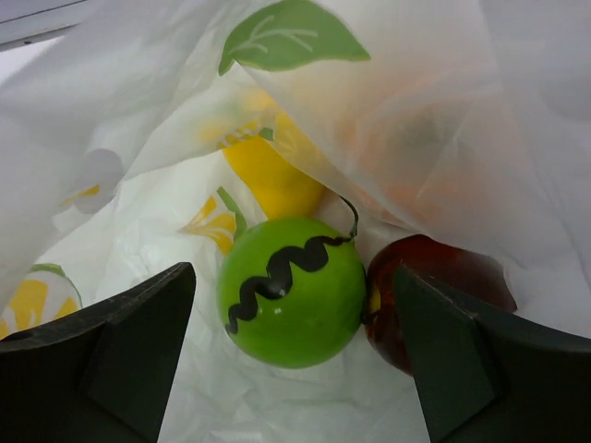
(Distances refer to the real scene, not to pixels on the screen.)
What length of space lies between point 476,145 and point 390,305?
0.118m

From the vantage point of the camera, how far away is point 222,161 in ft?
0.814

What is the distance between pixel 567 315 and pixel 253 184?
192mm

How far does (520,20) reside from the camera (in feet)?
0.752

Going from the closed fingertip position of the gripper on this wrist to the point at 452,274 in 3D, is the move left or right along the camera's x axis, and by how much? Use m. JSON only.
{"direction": "right", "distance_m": 0.070}

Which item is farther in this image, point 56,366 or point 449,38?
point 449,38

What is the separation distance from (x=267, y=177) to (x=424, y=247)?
9.9cm

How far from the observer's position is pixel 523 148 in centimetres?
21.2

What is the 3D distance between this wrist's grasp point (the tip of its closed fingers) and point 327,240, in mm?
34

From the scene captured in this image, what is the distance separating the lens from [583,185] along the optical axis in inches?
7.86

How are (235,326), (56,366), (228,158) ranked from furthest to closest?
1. (228,158)
2. (235,326)
3. (56,366)

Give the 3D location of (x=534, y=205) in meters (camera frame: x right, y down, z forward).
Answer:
(0.138, -0.008, 0.205)

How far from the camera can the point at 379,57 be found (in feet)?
0.747

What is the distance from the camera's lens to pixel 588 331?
0.636ft

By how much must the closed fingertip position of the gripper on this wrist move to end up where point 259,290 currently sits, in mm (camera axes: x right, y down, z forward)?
(-15, 11, 16)

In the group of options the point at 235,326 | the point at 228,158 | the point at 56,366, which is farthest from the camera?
the point at 228,158

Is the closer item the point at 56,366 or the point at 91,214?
the point at 56,366

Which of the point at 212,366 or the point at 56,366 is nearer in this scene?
the point at 56,366

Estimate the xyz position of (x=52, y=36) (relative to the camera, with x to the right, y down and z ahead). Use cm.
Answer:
(-19.9, -15.3, 29.9)

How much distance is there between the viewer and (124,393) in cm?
9.1

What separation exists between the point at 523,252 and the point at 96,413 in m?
0.215

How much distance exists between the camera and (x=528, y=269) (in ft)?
0.668

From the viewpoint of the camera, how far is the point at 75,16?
0.294 m

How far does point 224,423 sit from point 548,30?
32.3 centimetres

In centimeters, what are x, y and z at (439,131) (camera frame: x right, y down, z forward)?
(8.9, -5.4, 21.9)

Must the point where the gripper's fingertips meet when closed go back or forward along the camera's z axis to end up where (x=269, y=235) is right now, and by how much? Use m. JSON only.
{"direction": "forward", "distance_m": 0.030}

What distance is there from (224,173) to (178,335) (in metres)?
0.136
